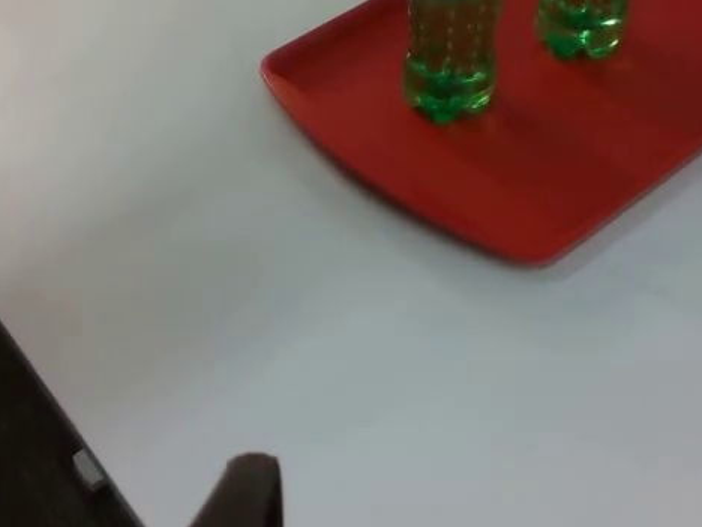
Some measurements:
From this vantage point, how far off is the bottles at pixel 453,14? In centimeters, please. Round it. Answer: 55 centimeters
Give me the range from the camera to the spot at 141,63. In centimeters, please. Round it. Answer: 66 centimeters
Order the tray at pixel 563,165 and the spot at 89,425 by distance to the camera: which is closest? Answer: The spot at 89,425
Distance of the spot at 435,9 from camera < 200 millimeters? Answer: No
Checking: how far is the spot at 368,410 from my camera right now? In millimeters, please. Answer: 459 millimeters
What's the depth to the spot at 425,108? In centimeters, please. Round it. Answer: 60 centimeters
